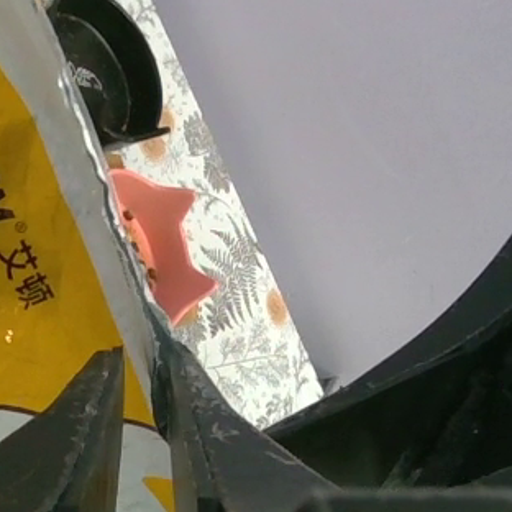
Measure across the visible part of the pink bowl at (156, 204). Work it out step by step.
Physical size ≈ 10.5 cm
Edge pixels: (150, 181), (189, 310)
Apparent size = sqrt((189 - 150)^2 + (310 - 181)^2) = 135 px
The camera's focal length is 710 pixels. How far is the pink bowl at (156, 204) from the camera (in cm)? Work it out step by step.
Depth = focal length * physical size / apparent size = 710 * 10.5 / 135 = 55.2 cm
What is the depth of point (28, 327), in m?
0.165
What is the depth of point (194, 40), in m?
0.755
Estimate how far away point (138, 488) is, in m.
0.176
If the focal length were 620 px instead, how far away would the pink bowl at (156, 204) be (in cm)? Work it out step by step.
Depth = focal length * physical size / apparent size = 620 * 10.5 / 135 = 48.2 cm
